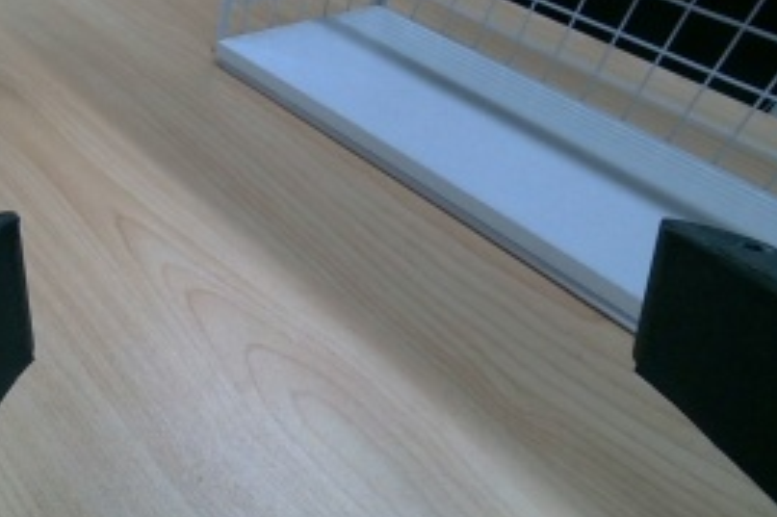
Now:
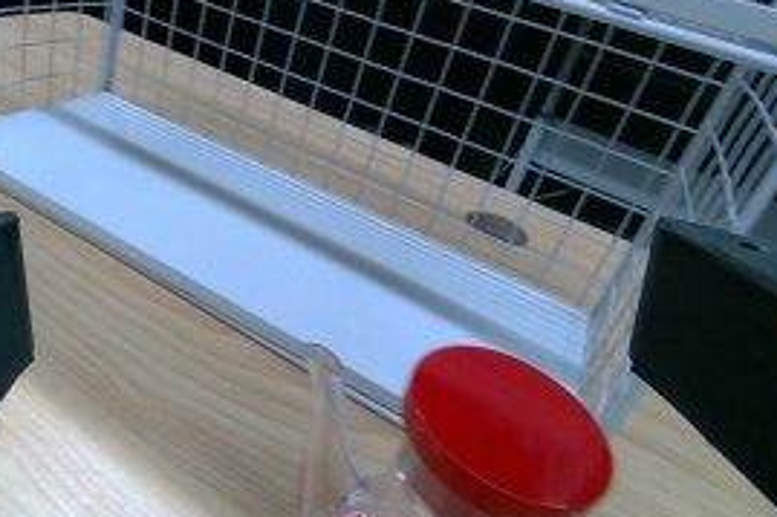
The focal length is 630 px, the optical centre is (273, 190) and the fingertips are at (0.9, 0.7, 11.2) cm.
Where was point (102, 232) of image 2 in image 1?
[423, 170]
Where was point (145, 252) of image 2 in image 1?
[480, 201]
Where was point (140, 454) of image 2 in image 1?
[543, 481]
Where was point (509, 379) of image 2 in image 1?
out of view
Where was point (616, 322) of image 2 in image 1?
out of view
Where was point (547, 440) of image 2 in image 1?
out of view
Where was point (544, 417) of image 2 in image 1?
out of view
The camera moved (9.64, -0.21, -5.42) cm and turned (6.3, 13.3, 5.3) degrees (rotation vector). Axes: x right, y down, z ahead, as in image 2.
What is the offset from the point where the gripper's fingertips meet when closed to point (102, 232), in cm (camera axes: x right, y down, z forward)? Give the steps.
Match in image 1: (423, 170)
Lens distortion: small
Without the rotation = (423, 170) rotated by (-6.3, -13.3, -5.3) degrees = (275, 232)
Shift in x = 275 - 102 = 173 px
Pixels from centre = 275 - 273 = 2 px
Depth = (focal length * move right - pixels from centre * move ahead) / shift = (630 * 9.64 - 2 * (-5.42)) / 173 = (6073.2 - (-10.84)) / 173 = 6084.04 / 173 = 35.2 cm
Right of the camera = (x - centre x) * depth / focal length = (102 - 273) * 35.2 / 630 = -9.6 cm
Down from the camera = (y - centre y) * depth / focal length = (232 - 190) * 35.2 / 630 = 2.3 cm
From the fingertips = (right, down, depth) - fingertips = (-9.6, 2.3, 35.2) - (0.9, 0.7, 11.2) = (-10.5, 1.6, 24.0) cm
Between the fingers? no
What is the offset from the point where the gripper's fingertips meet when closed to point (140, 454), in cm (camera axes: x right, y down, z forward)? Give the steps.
Match in image 1: (543, 481)
Lens distortion: small
Without the rotation = (543, 481) rotated by (-6.3, -13.3, -5.3) degrees = (420, 524)
Shift in x = 420 - 140 = 280 px
Pixels from centre = 420 - 273 = 147 px
Depth = (focal length * move right - pixels from centre * move ahead) / shift = (630 * 9.64 - 147 * (-5.42)) / 280 = (6073.2 - (-796.74)) / 280 = 6869.94 / 280 = 24.5 cm
Right of the camera = (x - centre x) * depth / focal length = (140 - 273) * 24.5 / 630 = -5.2 cm
Down from the camera = (y - centre y) * depth / focal length = (454 - 190) * 24.5 / 630 = 10.3 cm
From the fingertips = (right, down, depth) - fingertips = (-5.2, 10.3, 24.5) - (0.9, 0.7, 11.2) = (-6.1, 9.6, 13.3) cm
Between the fingers? no
